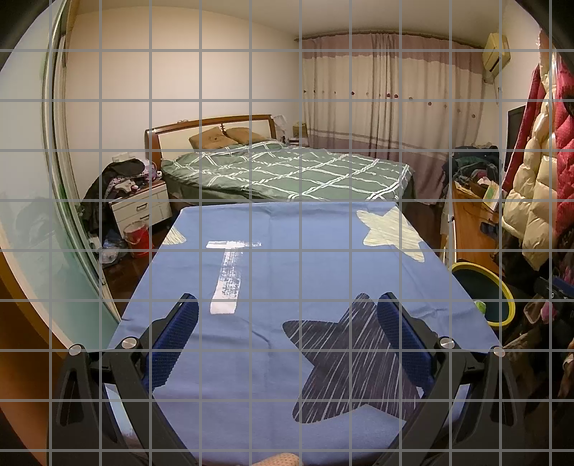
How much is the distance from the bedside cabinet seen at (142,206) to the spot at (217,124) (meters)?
Around 1.41 m, point to point.
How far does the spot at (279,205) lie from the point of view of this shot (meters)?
About 0.60 m from the camera.
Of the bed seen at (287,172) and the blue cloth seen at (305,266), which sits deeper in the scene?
The bed is deeper.
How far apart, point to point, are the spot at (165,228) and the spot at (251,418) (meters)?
~2.21 m
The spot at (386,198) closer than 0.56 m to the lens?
no
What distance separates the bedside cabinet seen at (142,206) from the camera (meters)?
Somewhere near 1.72 m.
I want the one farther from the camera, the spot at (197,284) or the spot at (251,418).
Probably the spot at (197,284).
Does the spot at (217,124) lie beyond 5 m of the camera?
no
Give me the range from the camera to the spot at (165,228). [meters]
The depth is 2.02 m.
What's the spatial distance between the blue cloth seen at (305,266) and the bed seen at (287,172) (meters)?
About 1.37 m, straight-line.
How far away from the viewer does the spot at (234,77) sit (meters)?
Close to 2.35 m.
